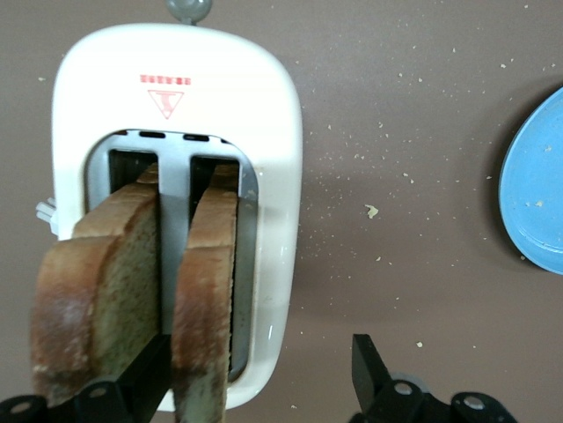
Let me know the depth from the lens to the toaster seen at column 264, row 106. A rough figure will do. 164 millimetres
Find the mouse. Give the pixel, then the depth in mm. not in this picture
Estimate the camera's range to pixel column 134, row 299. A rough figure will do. 157 millimetres
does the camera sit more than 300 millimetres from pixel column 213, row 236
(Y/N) N
